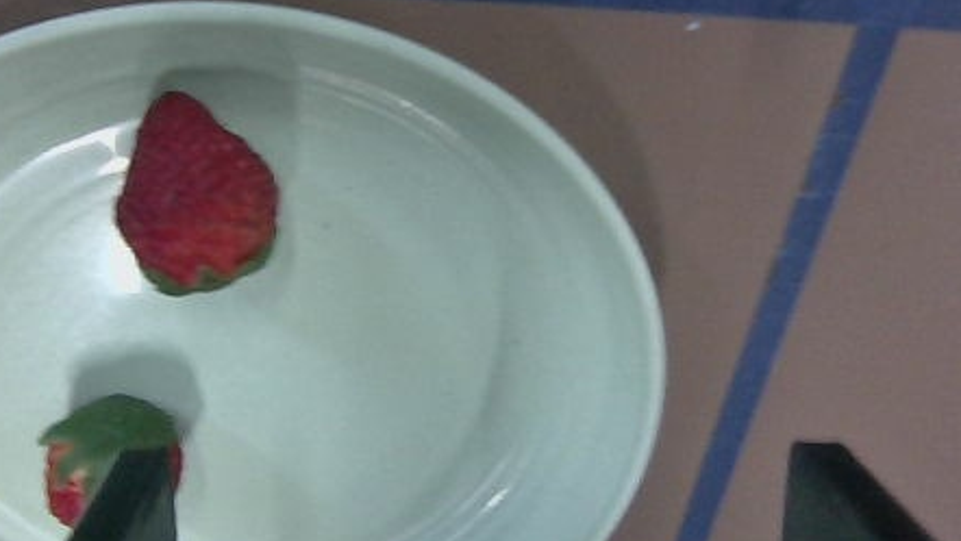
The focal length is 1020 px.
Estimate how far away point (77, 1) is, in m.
0.20
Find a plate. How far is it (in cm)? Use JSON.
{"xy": [418, 405], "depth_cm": 24.7}
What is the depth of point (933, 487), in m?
0.29
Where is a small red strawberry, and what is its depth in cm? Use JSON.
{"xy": [196, 205], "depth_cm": 18.8}
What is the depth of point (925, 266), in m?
0.25
